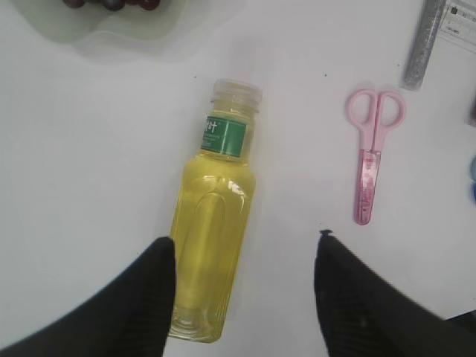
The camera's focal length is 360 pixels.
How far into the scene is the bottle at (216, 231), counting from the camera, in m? 0.282 meters
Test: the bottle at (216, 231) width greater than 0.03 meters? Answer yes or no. yes
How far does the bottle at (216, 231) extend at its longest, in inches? 8.1 inches
